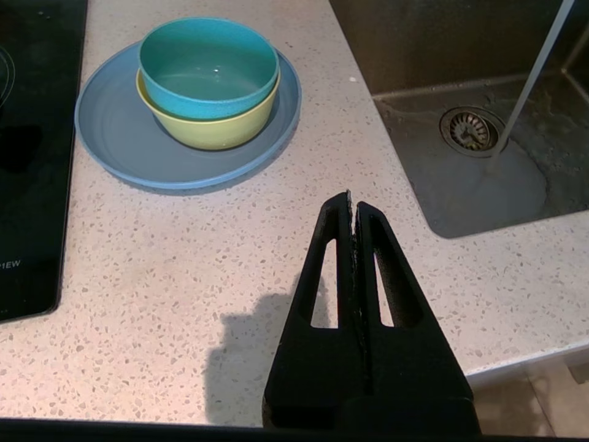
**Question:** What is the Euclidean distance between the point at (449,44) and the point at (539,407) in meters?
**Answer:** Approximately 0.955 meters

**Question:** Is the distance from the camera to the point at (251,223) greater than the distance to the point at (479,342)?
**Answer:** Yes

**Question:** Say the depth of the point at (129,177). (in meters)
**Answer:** Approximately 0.323 meters

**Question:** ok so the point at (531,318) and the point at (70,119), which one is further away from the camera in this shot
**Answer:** The point at (70,119)

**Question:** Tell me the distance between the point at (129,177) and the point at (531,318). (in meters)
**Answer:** Approximately 0.321 meters

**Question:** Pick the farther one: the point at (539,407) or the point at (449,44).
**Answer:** The point at (539,407)

